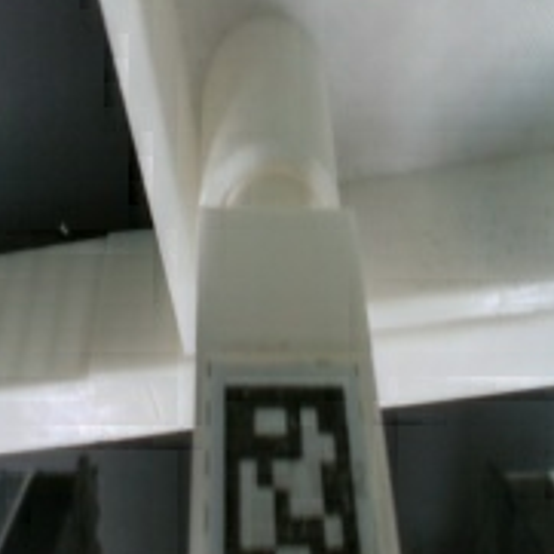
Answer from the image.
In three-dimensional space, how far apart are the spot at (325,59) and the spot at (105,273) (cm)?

8 centimetres

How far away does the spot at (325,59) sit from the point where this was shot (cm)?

I'd say 13 centimetres.

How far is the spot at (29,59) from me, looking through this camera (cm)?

12 centimetres, roughly.

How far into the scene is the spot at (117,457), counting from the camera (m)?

Close to 0.23 metres.

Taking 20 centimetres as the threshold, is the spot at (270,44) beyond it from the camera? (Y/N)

N

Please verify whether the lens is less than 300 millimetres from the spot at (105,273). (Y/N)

Y

